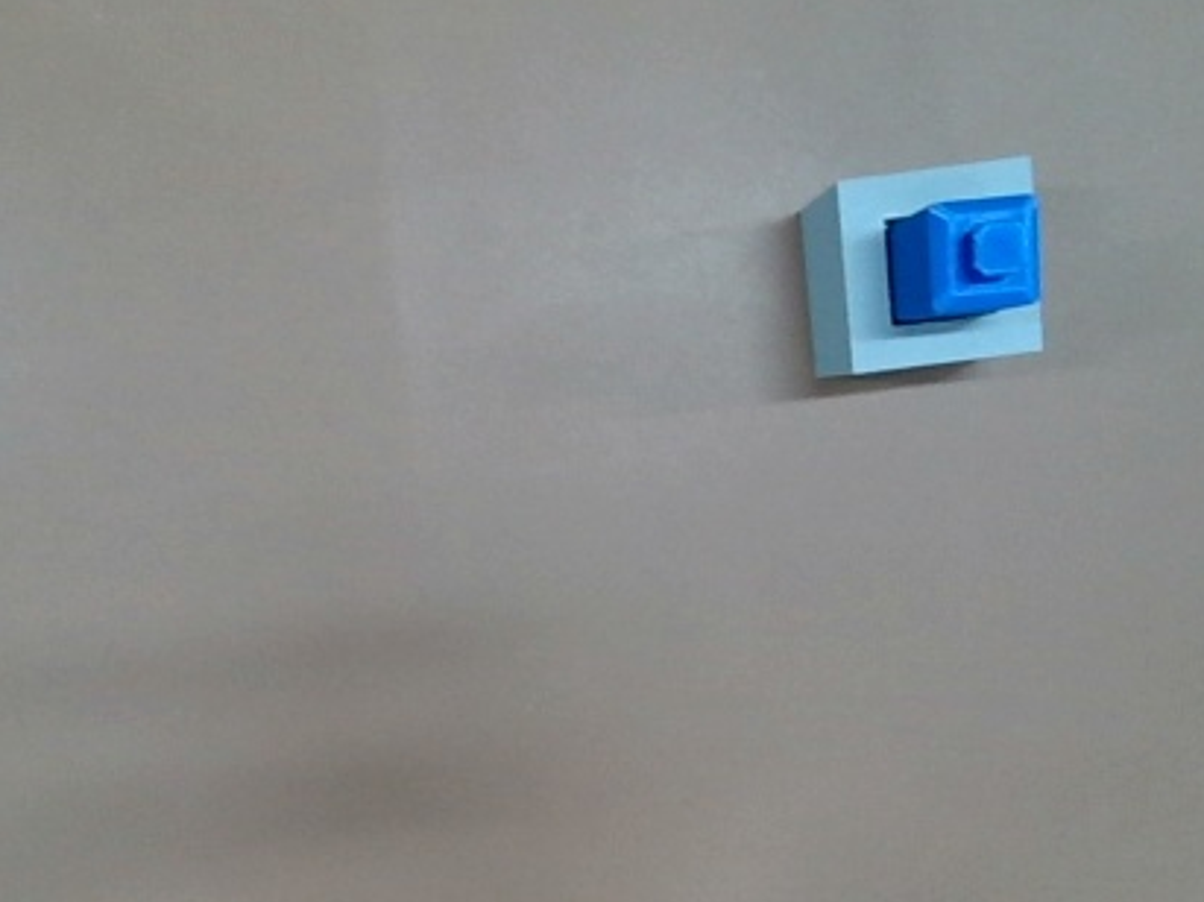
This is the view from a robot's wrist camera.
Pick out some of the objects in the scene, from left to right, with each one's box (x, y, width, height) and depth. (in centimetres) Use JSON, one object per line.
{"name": "light blue block", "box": [800, 158, 243, 220], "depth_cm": 53.7}
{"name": "blue toy brick", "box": [885, 193, 155, 132], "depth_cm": 47.2}

